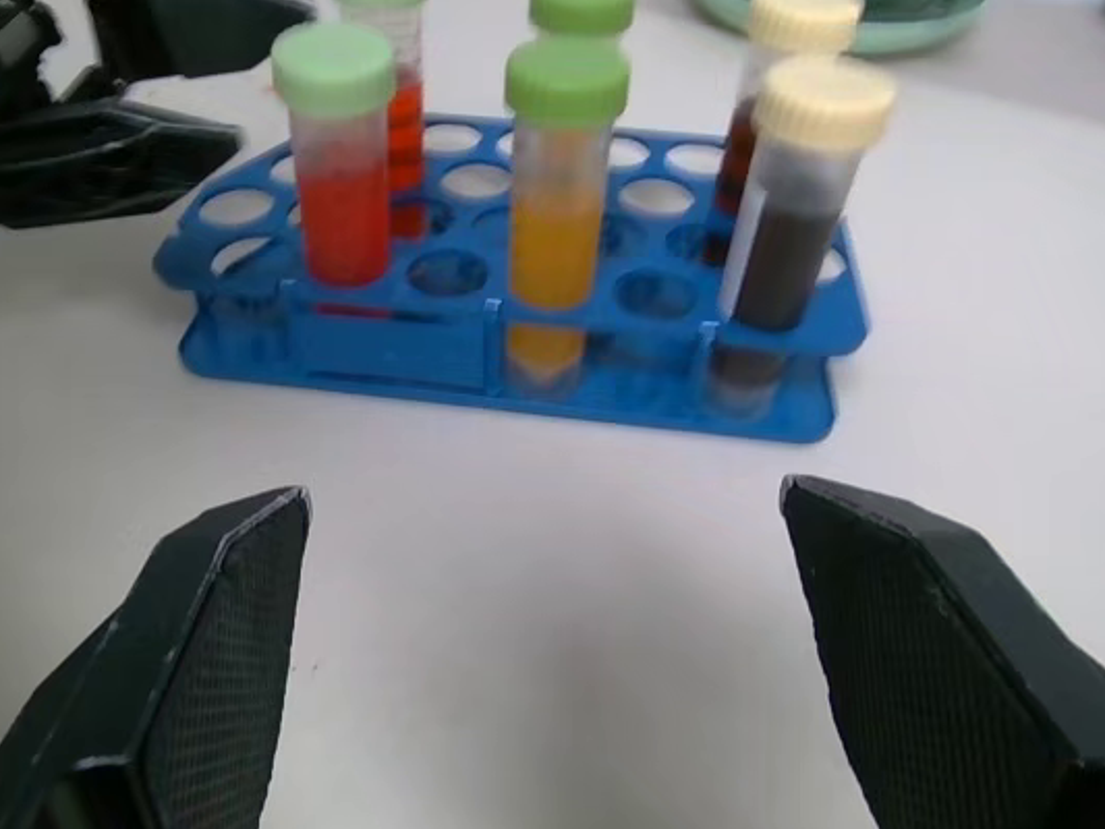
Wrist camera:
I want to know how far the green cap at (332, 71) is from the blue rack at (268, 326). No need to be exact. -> About 119mm
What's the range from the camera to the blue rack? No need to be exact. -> About 316mm
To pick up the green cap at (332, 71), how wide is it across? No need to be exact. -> About 32mm
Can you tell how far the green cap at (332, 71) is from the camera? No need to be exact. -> About 217mm
